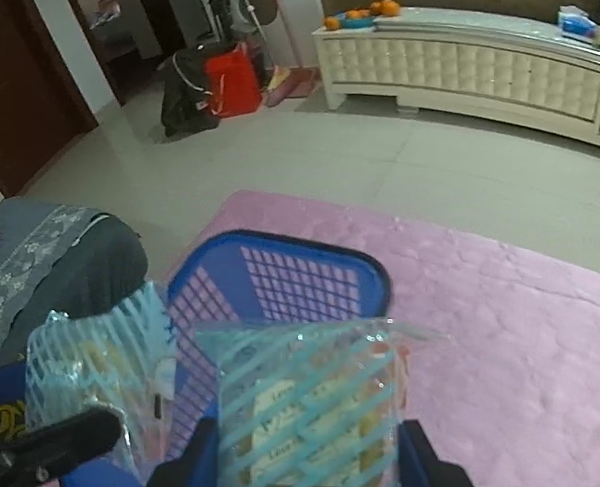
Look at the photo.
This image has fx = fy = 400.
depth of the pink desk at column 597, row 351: 31 cm
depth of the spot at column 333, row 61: 155 cm
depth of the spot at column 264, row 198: 59 cm
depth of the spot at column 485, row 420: 30 cm
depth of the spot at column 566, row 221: 100 cm
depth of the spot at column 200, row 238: 57 cm
